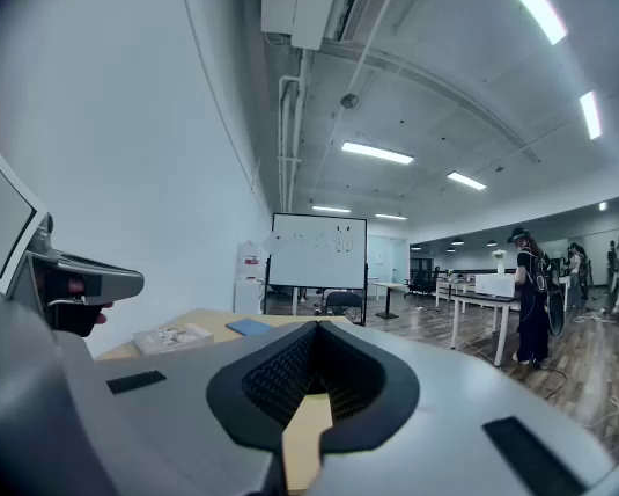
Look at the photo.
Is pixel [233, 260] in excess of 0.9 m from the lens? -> yes
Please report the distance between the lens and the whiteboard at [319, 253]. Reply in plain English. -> The camera is separated from the whiteboard at [319, 253] by 2.11 m.
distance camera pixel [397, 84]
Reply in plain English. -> Seen from the camera, pixel [397, 84] lies at a depth of 1.66 m.
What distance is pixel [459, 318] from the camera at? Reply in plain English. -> Measured from the camera, pixel [459, 318] is 2.87 m away.
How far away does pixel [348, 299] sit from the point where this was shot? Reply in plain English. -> From the viewpoint of this photo, pixel [348, 299] is 2.07 m away.
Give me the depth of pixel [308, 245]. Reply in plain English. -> From the lens, pixel [308, 245] is about 2.11 m away.
